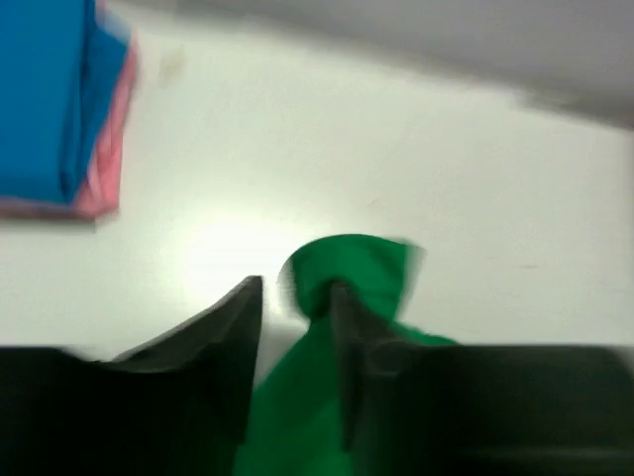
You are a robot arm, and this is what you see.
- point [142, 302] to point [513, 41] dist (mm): 508
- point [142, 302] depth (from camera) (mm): 367
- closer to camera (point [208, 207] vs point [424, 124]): point [208, 207]
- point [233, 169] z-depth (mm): 413
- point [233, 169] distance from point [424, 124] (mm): 241
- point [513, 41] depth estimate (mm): 458
